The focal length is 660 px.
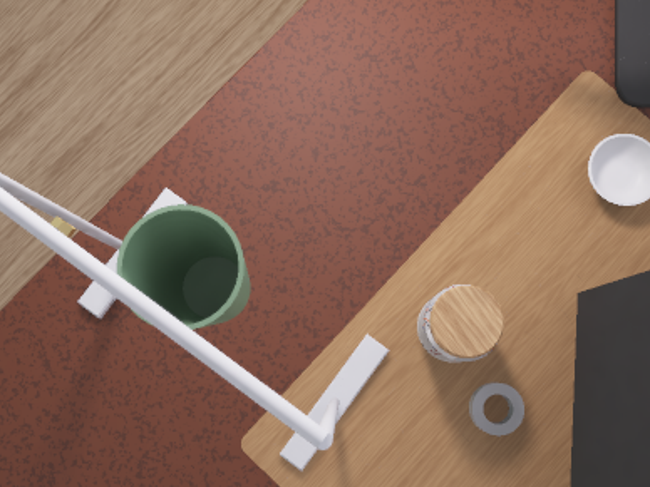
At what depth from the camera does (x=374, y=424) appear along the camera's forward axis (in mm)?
708

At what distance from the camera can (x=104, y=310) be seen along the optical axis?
731 millimetres

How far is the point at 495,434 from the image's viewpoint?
2.243ft

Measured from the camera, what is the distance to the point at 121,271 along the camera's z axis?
374mm

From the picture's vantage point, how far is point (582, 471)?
0.660 meters

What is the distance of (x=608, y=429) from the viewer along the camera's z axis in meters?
0.604

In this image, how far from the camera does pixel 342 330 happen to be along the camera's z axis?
0.728 metres

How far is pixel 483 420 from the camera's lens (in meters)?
0.687

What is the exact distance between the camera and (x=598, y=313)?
25.94 inches
